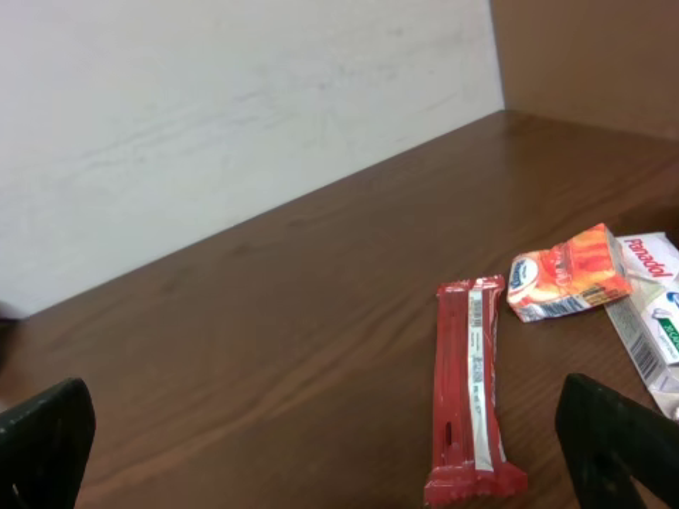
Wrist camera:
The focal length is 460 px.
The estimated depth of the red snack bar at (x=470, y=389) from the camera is 0.267 metres.
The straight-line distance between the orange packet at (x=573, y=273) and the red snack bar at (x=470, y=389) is 0.110 metres.
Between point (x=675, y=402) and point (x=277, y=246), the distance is 0.384 metres.
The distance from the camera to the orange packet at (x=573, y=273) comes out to 0.307 metres.
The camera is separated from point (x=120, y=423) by 0.355 metres.
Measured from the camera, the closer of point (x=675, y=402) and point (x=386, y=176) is point (x=675, y=402).
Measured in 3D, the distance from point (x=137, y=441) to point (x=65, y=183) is 0.331 metres.
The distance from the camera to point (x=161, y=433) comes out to 0.335 metres.
